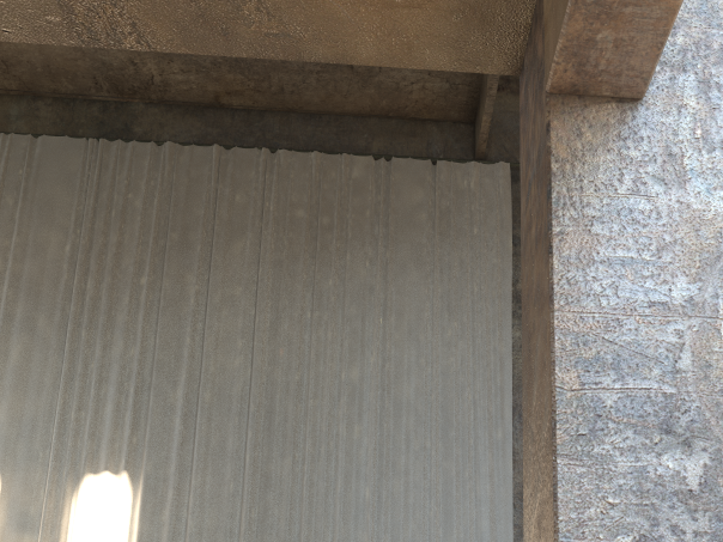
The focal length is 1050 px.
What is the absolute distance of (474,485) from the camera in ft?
38.3

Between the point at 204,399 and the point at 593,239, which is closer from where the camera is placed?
the point at 593,239

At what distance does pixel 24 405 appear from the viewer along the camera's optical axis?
1207 centimetres

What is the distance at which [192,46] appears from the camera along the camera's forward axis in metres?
4.42

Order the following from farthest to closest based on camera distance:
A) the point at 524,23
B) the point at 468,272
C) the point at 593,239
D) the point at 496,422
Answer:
the point at 468,272
the point at 496,422
the point at 524,23
the point at 593,239

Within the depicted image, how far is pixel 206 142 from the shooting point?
546 inches

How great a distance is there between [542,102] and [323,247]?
9342 millimetres

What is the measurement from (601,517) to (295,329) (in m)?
9.63

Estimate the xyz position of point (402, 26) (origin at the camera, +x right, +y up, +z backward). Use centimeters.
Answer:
(17, 91, -424)

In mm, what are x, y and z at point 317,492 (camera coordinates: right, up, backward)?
(-501, -2449, -11601)

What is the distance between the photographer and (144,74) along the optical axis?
13.7 m

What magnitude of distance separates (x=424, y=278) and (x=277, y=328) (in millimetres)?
1859

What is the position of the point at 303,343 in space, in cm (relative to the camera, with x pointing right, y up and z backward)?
(-68, -86, -1245)

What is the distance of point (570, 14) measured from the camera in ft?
10.9

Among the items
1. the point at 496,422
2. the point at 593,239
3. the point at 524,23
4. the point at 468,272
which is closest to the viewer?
the point at 593,239

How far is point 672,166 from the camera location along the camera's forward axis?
3.54 metres

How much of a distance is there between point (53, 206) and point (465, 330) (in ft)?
16.8

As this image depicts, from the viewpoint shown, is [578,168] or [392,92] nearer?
[578,168]

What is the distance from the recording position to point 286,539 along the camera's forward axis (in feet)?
37.1

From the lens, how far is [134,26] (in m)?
4.34

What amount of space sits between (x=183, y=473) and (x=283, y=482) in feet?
3.62

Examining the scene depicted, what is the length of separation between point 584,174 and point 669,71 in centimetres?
53

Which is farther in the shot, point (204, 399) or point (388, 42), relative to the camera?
point (204, 399)
